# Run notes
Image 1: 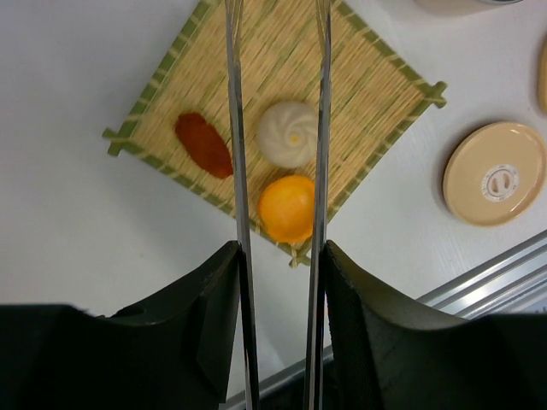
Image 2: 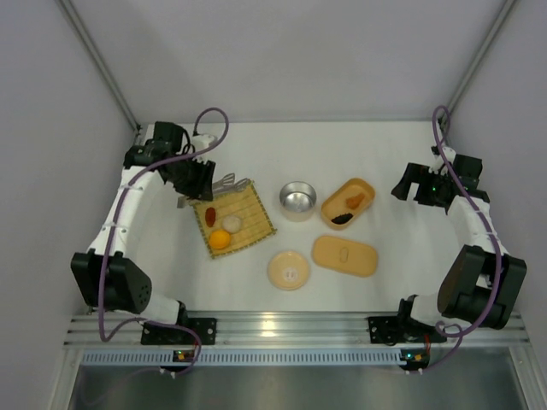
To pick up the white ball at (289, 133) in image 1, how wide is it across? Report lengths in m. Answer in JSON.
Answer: {"result_m": 0.052}
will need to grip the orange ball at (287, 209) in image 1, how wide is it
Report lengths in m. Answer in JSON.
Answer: {"result_m": 0.053}
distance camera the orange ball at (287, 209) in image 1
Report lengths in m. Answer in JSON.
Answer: {"result_m": 0.308}
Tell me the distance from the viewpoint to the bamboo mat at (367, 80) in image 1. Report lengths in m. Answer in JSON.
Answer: {"result_m": 0.305}
